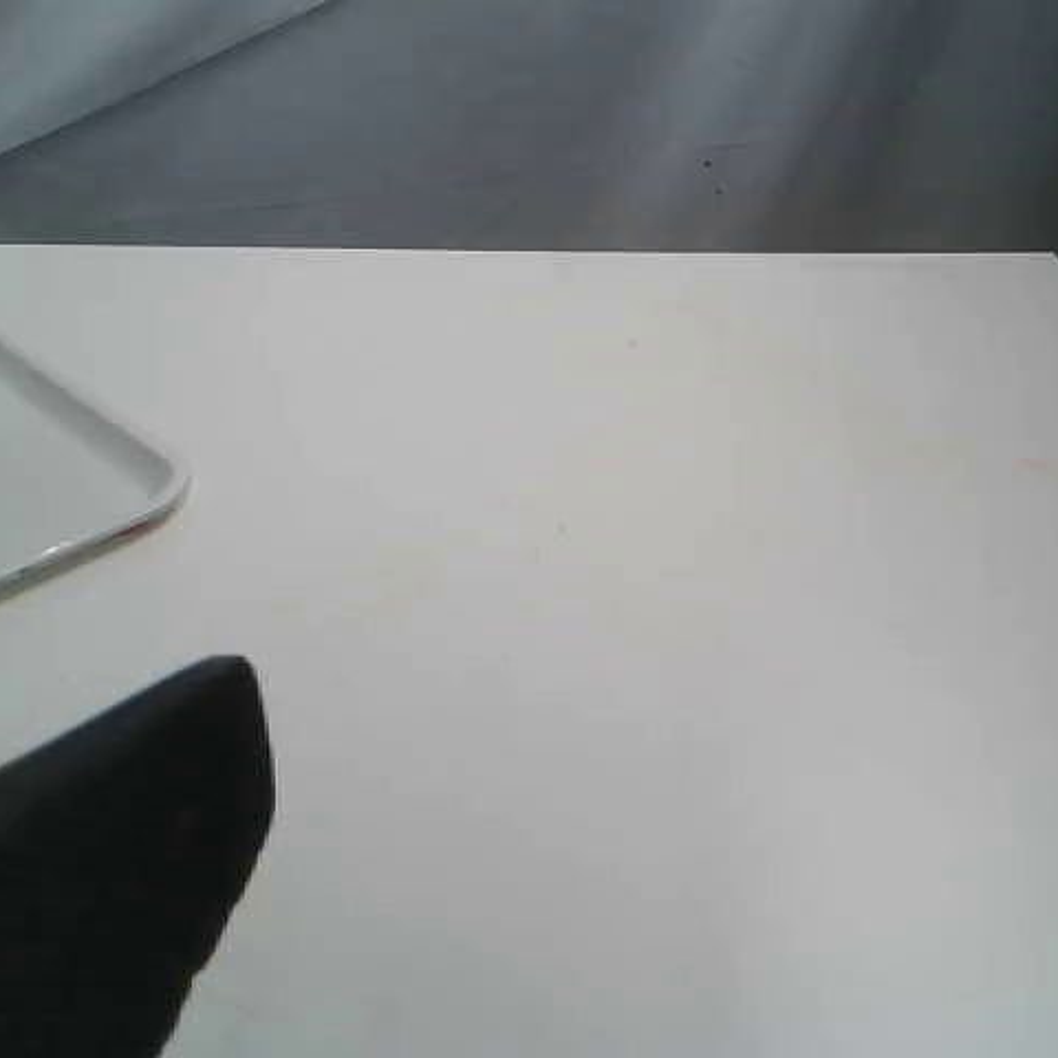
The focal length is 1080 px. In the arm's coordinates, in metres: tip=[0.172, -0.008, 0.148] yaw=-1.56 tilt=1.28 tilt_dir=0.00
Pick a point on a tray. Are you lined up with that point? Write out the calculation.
Tray: at (80, 483)
Going straight down, the gripper lands: below the image
Offset right in the image ≈ -0.251 m
Offset up in the image ≈ 0.296 m
Image right, in the arm's axes = (cos(yaw), sin(yaw)) = (cos(-1.56), sin(-1.56)) = (0.011, -1.000)
Image up, in the arm's axes = (-sin(yaw), cos(yaw)) = (1.000, 0.011)
Move = offset right · image right + offset up · image up = -0.251 · (0.011, -1.000) + 0.296 · (1.000, 0.011) = (0.293, 0.254) m
Goal = tip + move = (0.172, -0.008) + (0.293, 0.254) = (0.465, 0.246) m
Length of the move = √(0.293² + 0.254²) = 0.388 m
Lined up (within 0.02 m)? 0.388 ≥ 0.02, so no
